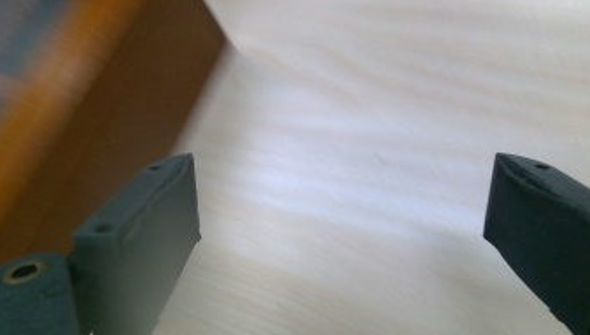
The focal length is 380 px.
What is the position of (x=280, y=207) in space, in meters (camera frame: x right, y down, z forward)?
(-0.006, 0.016, 0.158)

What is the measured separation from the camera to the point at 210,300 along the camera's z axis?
0.500ft

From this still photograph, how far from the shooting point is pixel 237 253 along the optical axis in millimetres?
156

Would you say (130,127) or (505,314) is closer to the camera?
(505,314)

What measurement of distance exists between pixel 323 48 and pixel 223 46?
5.0cm

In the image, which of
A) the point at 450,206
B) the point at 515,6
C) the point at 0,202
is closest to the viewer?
the point at 0,202

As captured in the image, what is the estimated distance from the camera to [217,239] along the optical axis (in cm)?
16.1

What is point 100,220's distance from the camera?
7.0 cm

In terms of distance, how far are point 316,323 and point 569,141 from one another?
116 millimetres

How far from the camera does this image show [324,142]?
163mm

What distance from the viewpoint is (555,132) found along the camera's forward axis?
0.14 m

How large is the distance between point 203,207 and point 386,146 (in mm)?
82

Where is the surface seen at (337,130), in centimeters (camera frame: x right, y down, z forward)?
(1.8, -1.6, 16.3)

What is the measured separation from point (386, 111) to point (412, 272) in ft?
0.22

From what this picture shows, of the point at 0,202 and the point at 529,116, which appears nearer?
the point at 0,202

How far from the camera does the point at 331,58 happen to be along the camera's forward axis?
0.18 metres

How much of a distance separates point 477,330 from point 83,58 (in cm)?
16.1

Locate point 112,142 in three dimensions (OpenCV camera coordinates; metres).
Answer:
(-0.069, -0.009, 0.146)

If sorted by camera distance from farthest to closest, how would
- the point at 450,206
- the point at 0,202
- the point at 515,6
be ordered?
the point at 515,6
the point at 450,206
the point at 0,202

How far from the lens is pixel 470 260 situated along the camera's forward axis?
0.441 ft

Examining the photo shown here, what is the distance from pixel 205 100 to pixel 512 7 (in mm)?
147

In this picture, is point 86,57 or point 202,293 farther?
point 202,293

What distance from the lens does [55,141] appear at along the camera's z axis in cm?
12.7
